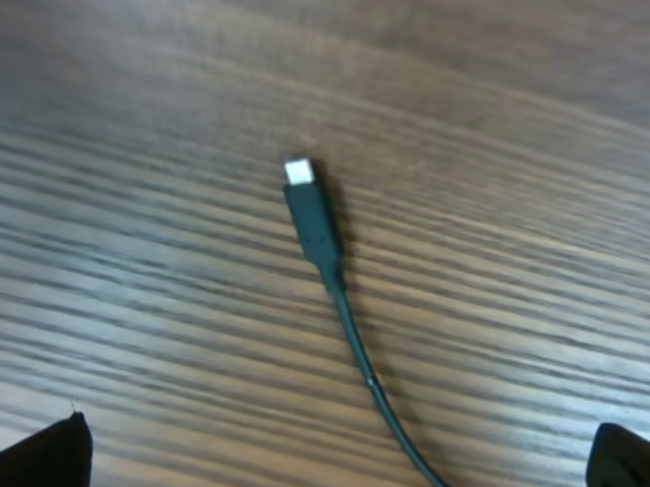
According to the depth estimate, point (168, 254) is sixteen centimetres from the camera.
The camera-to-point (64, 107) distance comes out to fourteen centimetres.
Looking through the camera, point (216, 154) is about fourteen centimetres away.
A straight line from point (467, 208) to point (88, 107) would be eleven centimetres long.
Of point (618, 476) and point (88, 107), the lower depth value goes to point (618, 476).
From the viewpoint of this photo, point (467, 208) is fourteen centimetres away.
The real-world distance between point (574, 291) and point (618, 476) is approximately seven centimetres.
